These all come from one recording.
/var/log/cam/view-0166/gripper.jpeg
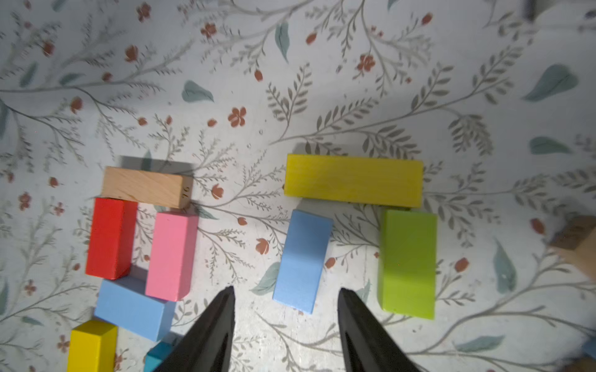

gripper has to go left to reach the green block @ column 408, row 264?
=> No.
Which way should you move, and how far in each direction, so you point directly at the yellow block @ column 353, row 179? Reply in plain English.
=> 4.2 centimetres to the right and 2.6 centimetres up.
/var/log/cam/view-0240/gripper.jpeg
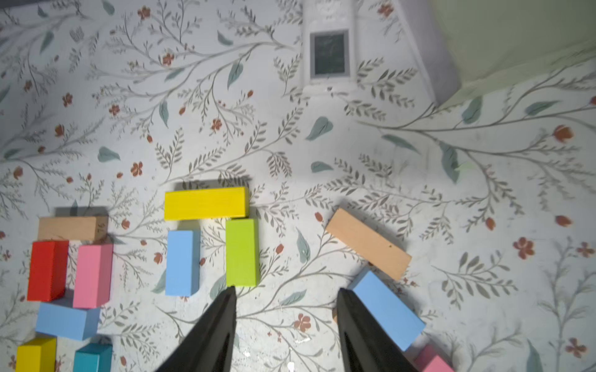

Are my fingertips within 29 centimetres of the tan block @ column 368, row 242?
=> Yes.
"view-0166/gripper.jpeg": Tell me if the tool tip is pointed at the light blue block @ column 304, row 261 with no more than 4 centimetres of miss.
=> Yes.
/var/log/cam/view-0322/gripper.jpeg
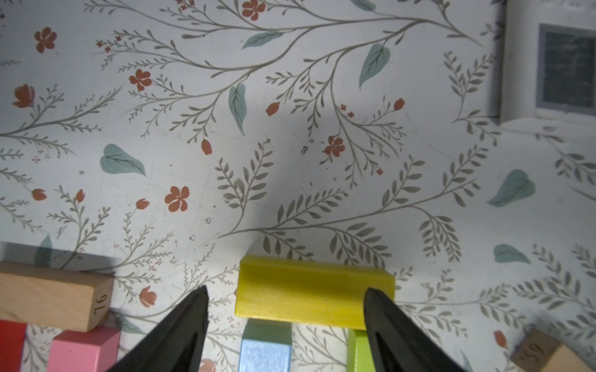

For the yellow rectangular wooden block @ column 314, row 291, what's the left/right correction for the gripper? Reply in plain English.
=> 1.4 centimetres to the right, approximately.
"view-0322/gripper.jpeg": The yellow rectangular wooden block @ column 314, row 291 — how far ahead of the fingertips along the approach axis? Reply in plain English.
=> Around 1.8 centimetres forward.
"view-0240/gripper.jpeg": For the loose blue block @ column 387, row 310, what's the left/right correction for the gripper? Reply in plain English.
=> Looks like 8.5 centimetres to the right.
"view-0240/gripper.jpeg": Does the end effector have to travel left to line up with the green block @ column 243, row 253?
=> Yes.
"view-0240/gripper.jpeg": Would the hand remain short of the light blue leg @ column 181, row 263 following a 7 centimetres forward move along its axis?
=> Yes.
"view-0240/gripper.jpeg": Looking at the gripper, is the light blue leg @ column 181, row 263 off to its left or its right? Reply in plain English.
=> It's left for the light blue leg @ column 181, row 263.
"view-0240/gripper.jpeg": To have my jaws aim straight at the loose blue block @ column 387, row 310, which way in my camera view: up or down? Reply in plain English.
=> Looks like down.
